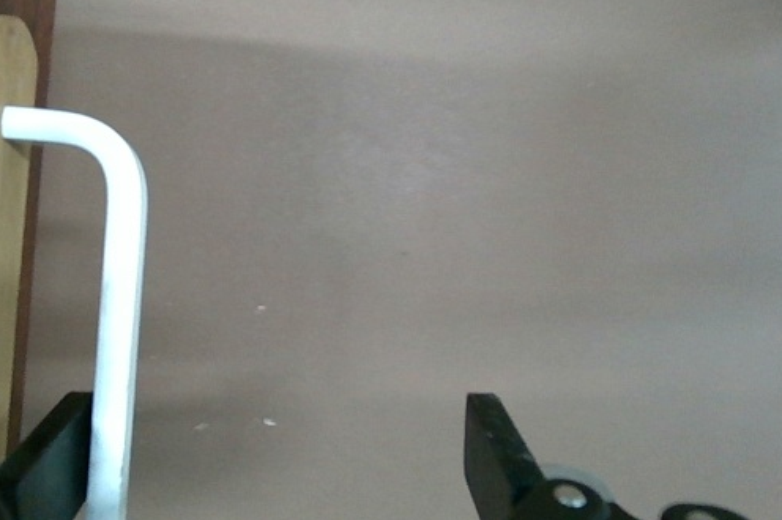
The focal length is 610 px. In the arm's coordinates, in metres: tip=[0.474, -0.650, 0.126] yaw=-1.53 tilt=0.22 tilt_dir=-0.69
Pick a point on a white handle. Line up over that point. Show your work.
White handle: at (22, 125)
Where the gripper would land: (263, 344)
Offset right in the image ≈ -0.060 m
Offset up in the image ≈ 0.077 m
Image right, in the arm's axes = (cos(yaw), sin(yaw)) = (cos(-1.53), sin(-1.53)) = (0.041, -0.999)
Image up, in the arm's axes = (-sin(yaw), cos(yaw)) = (0.999, 0.041)
Move = offset right × image right + offset up × image up = -0.060 × (0.041, -0.999) + 0.077 × (0.999, 0.041) = (0.074, 0.063) m
New position = tip + move = (0.474, -0.650) + (0.074, 0.063) = (0.548, -0.587) m
Length of the move = √(0.074² + 0.063²) = 0.097 m
Lined up to begin with (within 0.02 m)? 0.097 ≥ 0.02, so no
